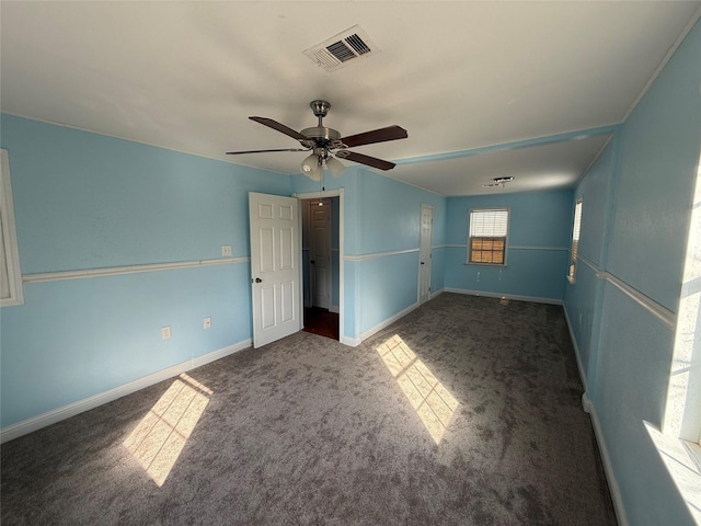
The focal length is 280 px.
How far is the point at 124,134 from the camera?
93.0 inches

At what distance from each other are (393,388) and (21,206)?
3319mm

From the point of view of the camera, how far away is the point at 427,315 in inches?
194

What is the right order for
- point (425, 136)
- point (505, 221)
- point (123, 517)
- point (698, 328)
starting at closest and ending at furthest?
point (698, 328) → point (123, 517) → point (425, 136) → point (505, 221)

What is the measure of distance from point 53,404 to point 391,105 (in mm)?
3443

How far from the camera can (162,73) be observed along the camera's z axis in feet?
4.91

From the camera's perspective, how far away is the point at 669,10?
105 cm

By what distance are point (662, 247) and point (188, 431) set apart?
307 centimetres

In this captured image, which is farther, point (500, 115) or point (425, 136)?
point (425, 136)

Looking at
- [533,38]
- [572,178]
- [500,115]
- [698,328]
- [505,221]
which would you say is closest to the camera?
[698,328]

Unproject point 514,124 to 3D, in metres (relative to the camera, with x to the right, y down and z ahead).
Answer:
(1.30, -1.10, 2.18)

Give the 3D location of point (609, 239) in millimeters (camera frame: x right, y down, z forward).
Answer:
(2033, -185, 2160)

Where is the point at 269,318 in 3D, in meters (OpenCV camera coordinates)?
(-1.08, 0.74, 3.68)

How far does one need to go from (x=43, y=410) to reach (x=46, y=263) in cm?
115

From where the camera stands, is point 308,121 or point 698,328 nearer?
point 698,328

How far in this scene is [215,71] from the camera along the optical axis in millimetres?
1466

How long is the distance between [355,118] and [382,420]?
2.35 meters

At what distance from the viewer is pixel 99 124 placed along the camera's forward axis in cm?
216

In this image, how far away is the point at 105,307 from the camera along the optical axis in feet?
7.97

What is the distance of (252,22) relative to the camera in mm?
1131

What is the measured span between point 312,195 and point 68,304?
271cm

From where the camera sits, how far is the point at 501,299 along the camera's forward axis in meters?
5.94

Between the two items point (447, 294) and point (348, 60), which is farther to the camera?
point (447, 294)
